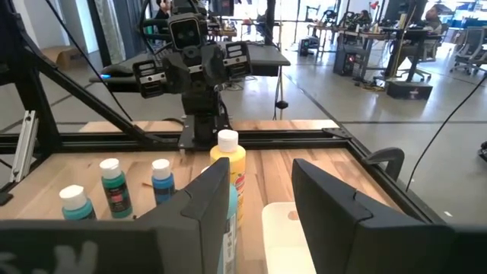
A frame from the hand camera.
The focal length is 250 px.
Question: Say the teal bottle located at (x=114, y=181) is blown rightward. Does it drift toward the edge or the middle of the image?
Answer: the middle

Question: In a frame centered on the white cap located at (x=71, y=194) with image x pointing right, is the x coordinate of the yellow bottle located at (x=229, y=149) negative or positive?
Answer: positive

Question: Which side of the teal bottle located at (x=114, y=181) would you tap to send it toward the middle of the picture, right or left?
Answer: left

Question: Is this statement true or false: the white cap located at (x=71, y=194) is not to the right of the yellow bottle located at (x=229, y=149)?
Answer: true

